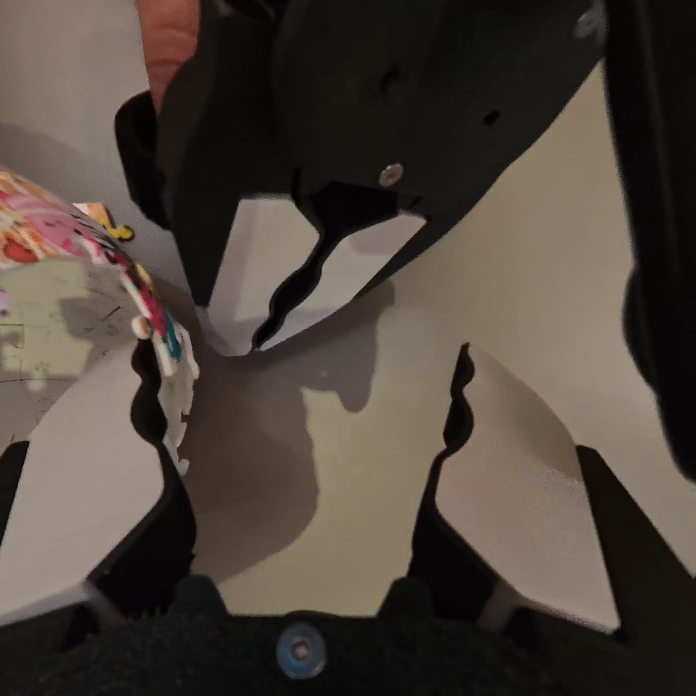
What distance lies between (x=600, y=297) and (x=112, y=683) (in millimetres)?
241

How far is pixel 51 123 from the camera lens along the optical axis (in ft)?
0.501

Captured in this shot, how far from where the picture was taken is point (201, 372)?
0.580 feet

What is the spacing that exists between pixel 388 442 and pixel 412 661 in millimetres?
155

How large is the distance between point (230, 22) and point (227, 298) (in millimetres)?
70

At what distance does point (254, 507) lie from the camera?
18.9 centimetres

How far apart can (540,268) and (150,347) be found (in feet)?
0.595

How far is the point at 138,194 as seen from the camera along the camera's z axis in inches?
4.08

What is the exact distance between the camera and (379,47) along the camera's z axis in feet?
0.223

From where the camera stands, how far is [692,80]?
0.133 ft

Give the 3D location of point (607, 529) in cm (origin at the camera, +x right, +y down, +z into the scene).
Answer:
(4.3, 3.1, 7.1)

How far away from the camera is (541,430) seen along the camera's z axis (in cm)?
9.2

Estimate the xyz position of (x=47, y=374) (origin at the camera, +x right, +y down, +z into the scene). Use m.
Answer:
(-0.128, 0.012, 0.159)

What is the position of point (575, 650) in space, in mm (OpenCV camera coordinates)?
(29, 40, 54)

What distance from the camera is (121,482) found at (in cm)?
6.9

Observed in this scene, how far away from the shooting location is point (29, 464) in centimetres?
7.0
